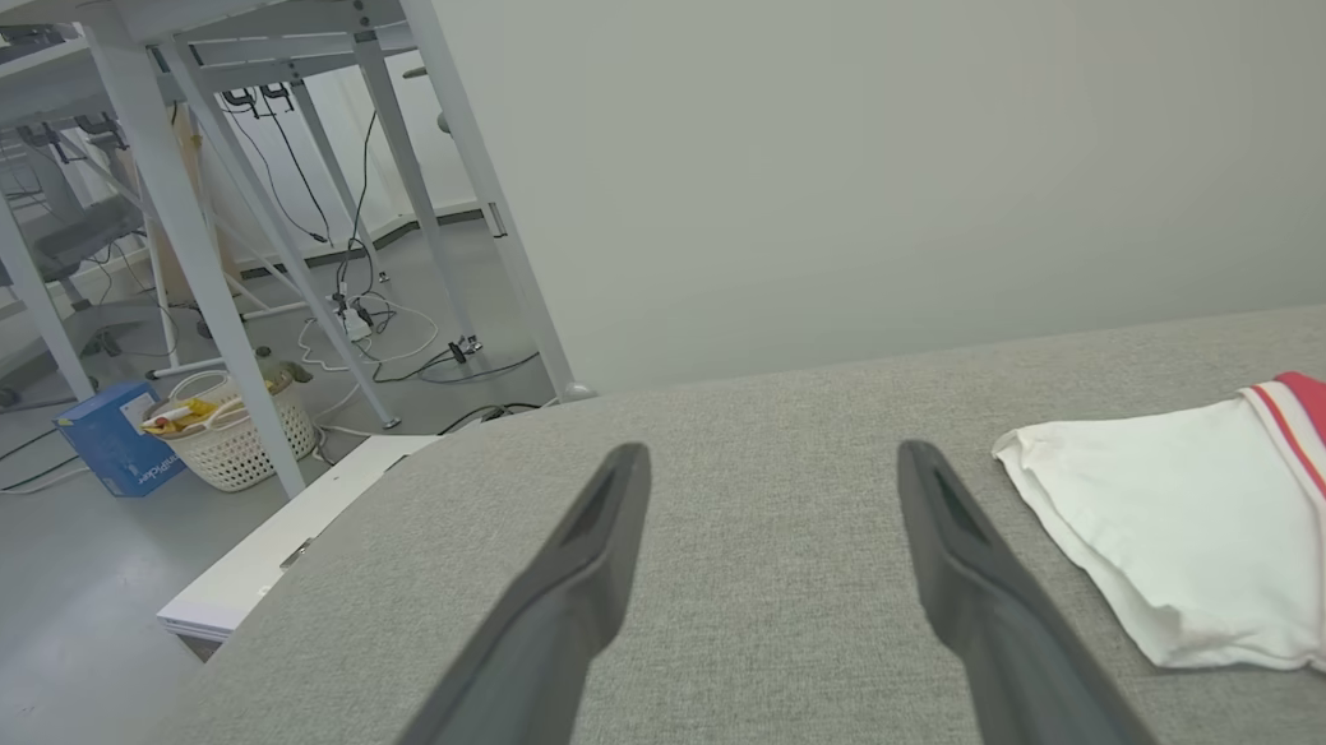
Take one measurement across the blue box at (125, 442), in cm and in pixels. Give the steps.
True span ≈ 20.0 cm
Opposite edges: (97, 395), (154, 488)
Apparent span = √((154 - 97)² + (488 - 395)²) = 109 px
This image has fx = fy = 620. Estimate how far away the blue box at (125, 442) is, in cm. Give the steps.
Distance from the camera = focal length · true span / apparent span = 620 · 20.0 / 109 = 113.8 cm
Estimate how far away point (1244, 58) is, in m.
0.453
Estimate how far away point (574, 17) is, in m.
0.495
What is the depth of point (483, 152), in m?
0.567
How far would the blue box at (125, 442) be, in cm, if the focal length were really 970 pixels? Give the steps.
Distance from the camera = focal length · true span / apparent span = 970 · 20.0 / 109 = 178.0 cm
